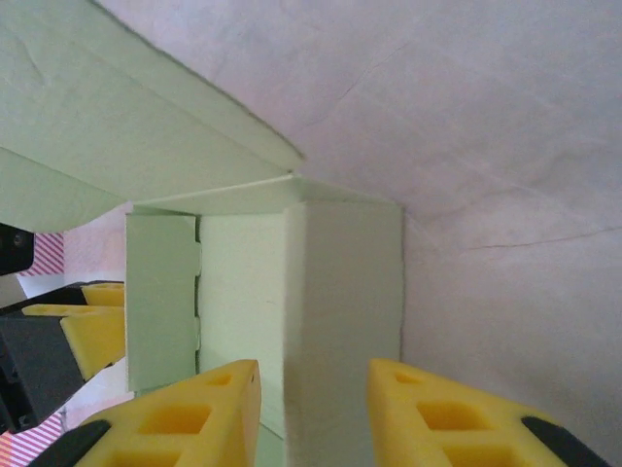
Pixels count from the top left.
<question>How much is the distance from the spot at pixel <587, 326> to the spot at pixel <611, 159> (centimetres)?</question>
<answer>3.6</answer>
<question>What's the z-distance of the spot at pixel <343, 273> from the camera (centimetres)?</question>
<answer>10.4</answer>
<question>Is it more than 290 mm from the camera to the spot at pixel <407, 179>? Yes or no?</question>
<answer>no</answer>
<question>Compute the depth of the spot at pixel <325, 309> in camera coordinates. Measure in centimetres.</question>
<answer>10.1</answer>
